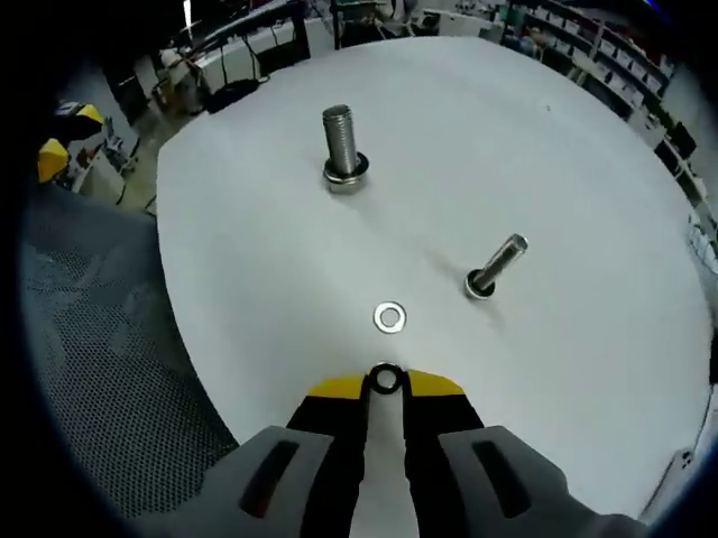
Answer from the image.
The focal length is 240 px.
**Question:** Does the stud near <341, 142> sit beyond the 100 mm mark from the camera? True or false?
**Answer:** true

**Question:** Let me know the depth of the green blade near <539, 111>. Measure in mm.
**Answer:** There isn't a green blade in this view.

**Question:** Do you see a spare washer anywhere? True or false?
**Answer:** true

